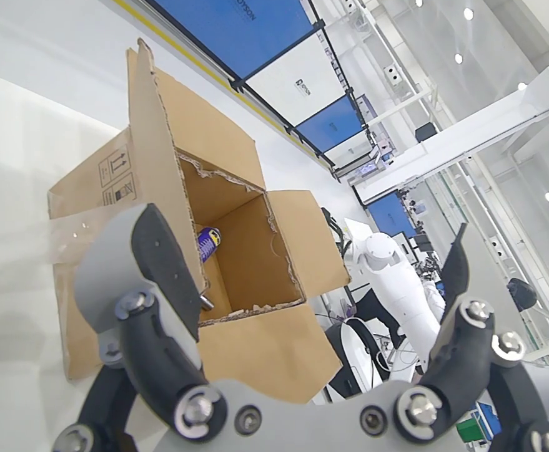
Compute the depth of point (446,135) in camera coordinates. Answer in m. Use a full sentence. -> The distance between the lens and point (446,135) is 5.28 meters.
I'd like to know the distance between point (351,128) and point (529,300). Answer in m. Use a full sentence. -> The estimated distance from point (529,300) to point (351,128) is 3.77 meters.
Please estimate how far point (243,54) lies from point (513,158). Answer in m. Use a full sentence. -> The distance from point (243,54) to point (513,158) is 6.49 meters.
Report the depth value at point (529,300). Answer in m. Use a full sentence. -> The depth of point (529,300) is 1.63 meters.
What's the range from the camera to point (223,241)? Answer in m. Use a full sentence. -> The range from the camera to point (223,241) is 0.61 meters.
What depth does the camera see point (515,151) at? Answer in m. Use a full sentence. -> The z-distance from the camera to point (515,151) is 5.87 meters.
